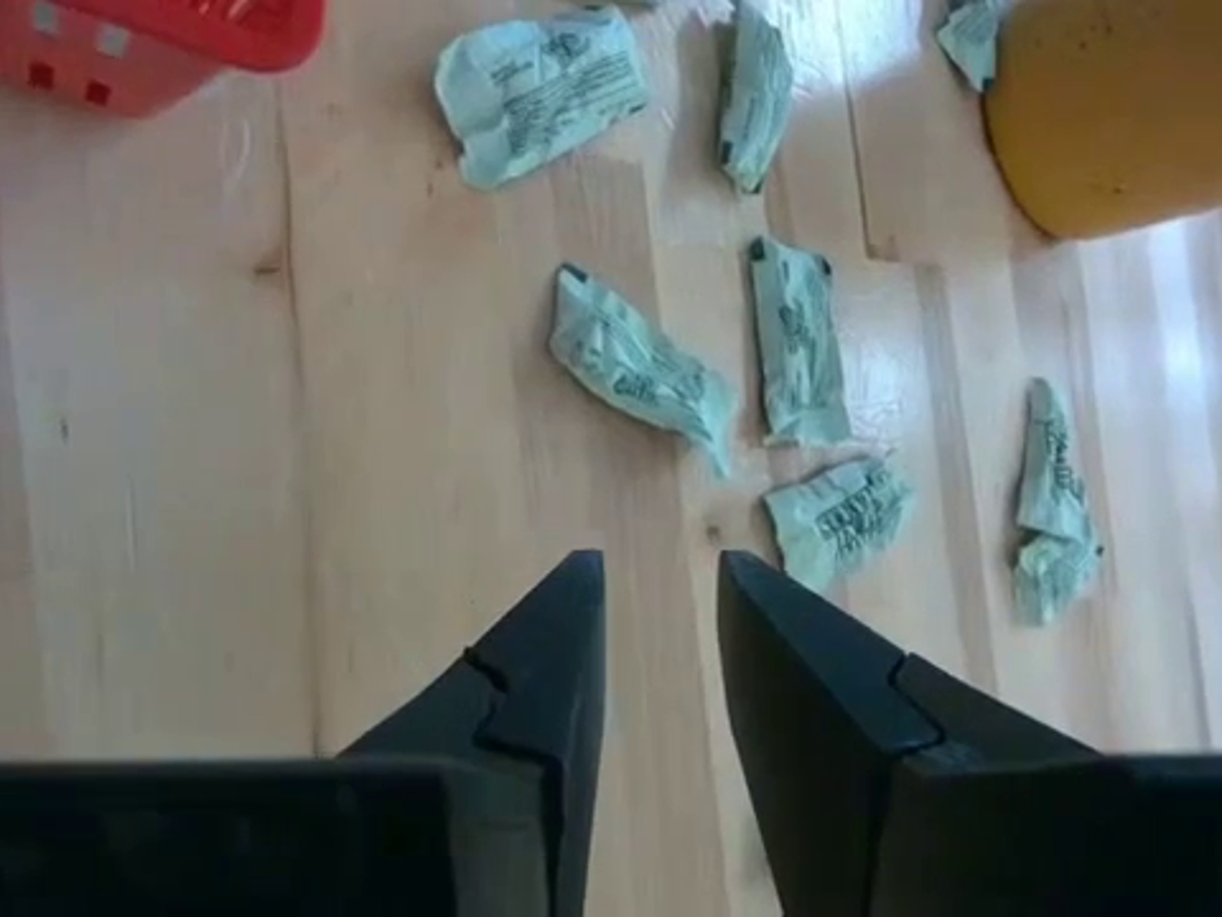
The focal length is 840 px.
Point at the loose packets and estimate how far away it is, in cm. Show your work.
Pixel: (645, 357)
Endpoints: (552, 300), (730, 445)
Apparent span = √((730 - 552)² + (445 - 300)²) = 230 px
Actual span ≈ 5.6 cm
Depth = focal length · actual span / apparent span = 840 · 5.6 / 230 = 20.5 cm
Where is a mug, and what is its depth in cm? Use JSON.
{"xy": [1169, 103], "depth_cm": 26.0}
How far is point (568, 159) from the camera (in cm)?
19.4
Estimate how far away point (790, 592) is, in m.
0.09
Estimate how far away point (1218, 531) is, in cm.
40.8
